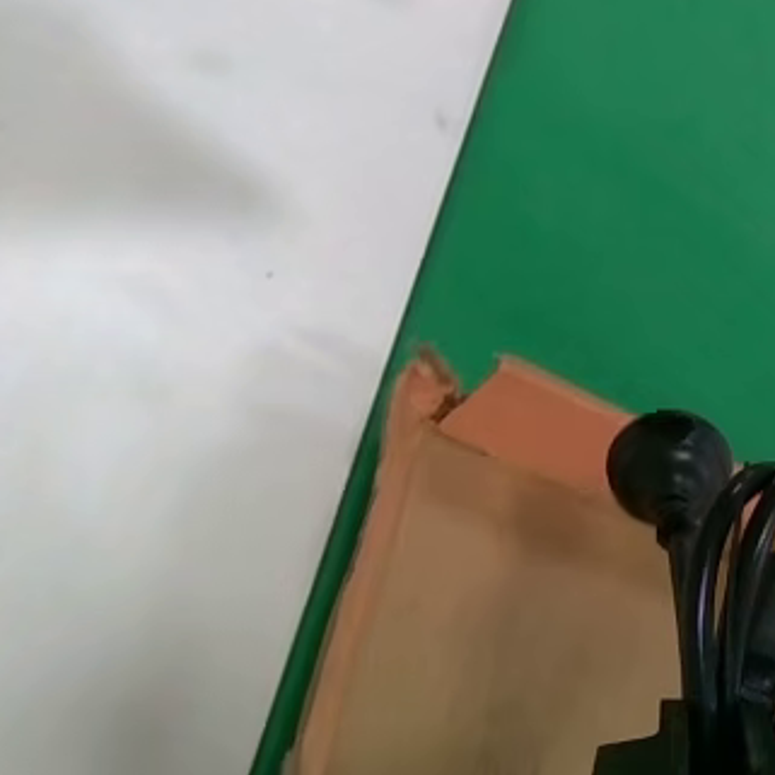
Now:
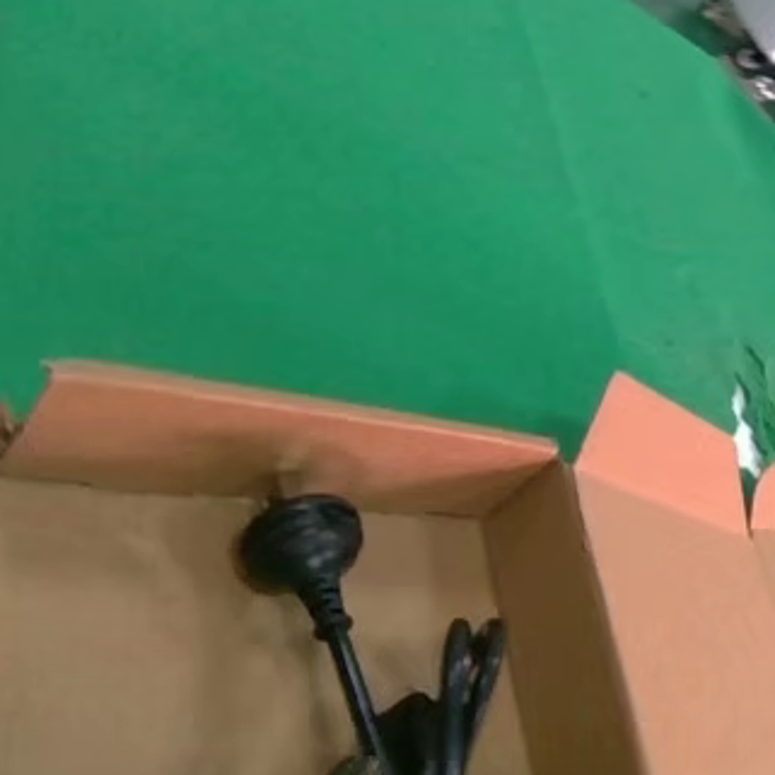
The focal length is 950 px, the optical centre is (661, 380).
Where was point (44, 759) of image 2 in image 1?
[419, 640]
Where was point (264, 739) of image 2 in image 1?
[559, 687]
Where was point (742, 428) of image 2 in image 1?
out of view
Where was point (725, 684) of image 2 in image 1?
out of view
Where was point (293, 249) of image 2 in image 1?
[659, 314]
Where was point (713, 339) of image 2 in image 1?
out of view
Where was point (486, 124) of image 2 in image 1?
out of view
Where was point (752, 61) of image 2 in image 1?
out of view
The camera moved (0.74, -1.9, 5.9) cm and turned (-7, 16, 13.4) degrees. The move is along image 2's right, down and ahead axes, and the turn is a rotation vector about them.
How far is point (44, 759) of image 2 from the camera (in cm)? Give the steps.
Same point in image 1: (419, 640)
Lens distortion: too large to triangulate
Depth ≈ 23.7 cm
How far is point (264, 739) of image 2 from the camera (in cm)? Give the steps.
Same point in image 1: (559, 687)
Lens distortion: small
With the camera's turn undone = (559, 687) rotated by (7, -16, -13.4) degrees = (351, 625)
Disparity in y = 625 - 739 = -114 px
Pixels from centre = 625 - 380 = 245 px
Depth = (focal length · move down - pixels from centre · move ahead) / disparity = (950 · (-1.9) - 245 · 5.9) / (-114) = (-1805 - 1445.5) / (-114) = -3250.5 / (-114) = 28.5 cm
